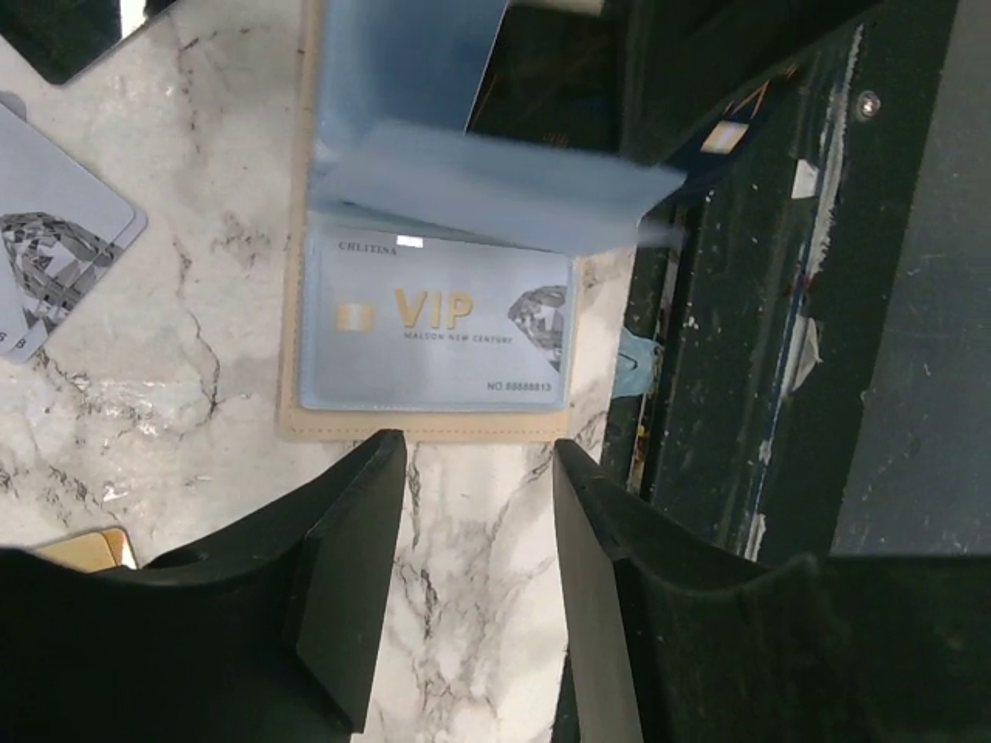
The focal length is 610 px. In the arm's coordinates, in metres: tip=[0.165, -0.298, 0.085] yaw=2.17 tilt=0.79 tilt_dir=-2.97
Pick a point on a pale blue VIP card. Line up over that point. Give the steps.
Pale blue VIP card: at (442, 332)
Where the gripper would land: (413, 406)
Error right in the picture ≈ 0.011 m
Error up in the picture ≈ 0.024 m
Picture right, in the arm's axes = (cos(yaw), sin(yaw)) = (cos(2.17), sin(2.17)) = (-0.564, 0.826)
Picture up, in the arm's axes = (-sin(yaw), cos(yaw)) = (-0.826, -0.564)
Move = error right * picture right + error up * picture up = 0.011 * (-0.564, 0.826) + 0.024 * (-0.826, -0.564) = (-0.026, -0.004) m
New position = tip + move = (0.165, -0.298) + (-0.026, -0.004) = (0.139, -0.302) m
Distance to move = sqrt((-0.026)^2 + (-0.004)^2) = 0.026 m
Lined up to begin with (within 0.02 m)? 0.026 >= 0.02, so no
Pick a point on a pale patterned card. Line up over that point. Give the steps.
Pale patterned card: at (47, 256)
Where the gripper would land: (413, 406)
Error right in the picture ≈ -0.099 m
Error up in the picture ≈ 0.050 m
Picture right, in the arm's axes = (cos(yaw), sin(yaw)) = (cos(2.17), sin(2.17)) = (-0.564, 0.826)
Picture up, in the arm's axes = (-sin(yaw), cos(yaw)) = (-0.826, -0.564)
Move = error right * picture right + error up * picture up = -0.099 * (-0.564, 0.826) + 0.050 * (-0.826, -0.564) = (0.015, -0.110) m
New position = tip + move = (0.165, -0.298) + (0.015, -0.110) = (0.180, -0.408) m
Distance to move = sqrt(0.015^2 + (-0.110)^2) = 0.111 m
Lined up to begin with (within 0.02 m)? 0.111 >= 0.02, so no
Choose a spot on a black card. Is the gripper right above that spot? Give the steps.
Black card: at (62, 37)
Where the gripper would land: (413, 406)
Error right in the picture ≈ -0.089 m
Error up in the picture ≈ 0.104 m
Picture right, in the arm's axes = (cos(yaw), sin(yaw)) = (cos(2.17), sin(2.17)) = (-0.564, 0.826)
Picture up, in the arm's axes = (-sin(yaw), cos(yaw)) = (-0.826, -0.564)
Move = error right * picture right + error up * picture up = -0.089 * (-0.564, 0.826) + 0.104 * (-0.826, -0.564) = (-0.036, -0.132) m
New position = tip + move = (0.165, -0.298) + (-0.036, -0.132) = (0.129, -0.430) m
Distance to move = sqrt((-0.036)^2 + (-0.132)^2) = 0.137 m
Lined up (within 0.02 m)? 0.137 >= 0.02, so no
